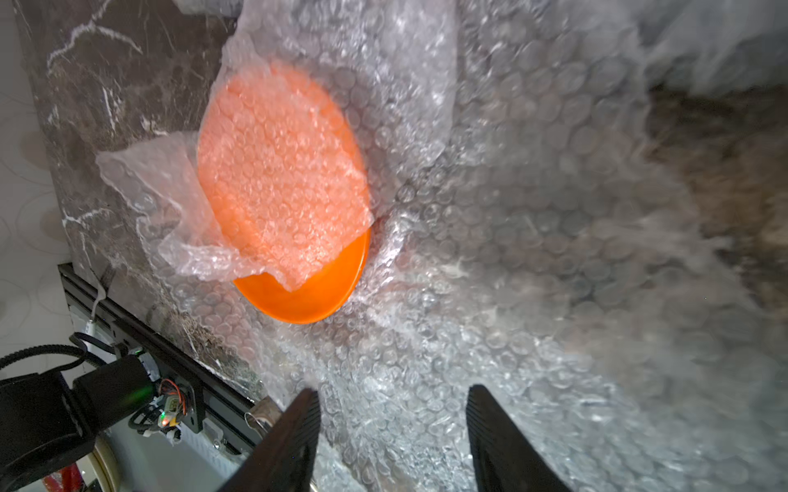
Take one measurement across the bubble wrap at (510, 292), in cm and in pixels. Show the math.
Actual span: about 30.1 cm
Edges: (272, 397), (695, 212)
Span in the image = sqrt((695 - 272)^2 + (397 - 212)^2) = 462 px
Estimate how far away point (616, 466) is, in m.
0.131
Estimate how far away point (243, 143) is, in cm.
18.1
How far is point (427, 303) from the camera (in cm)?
15.9
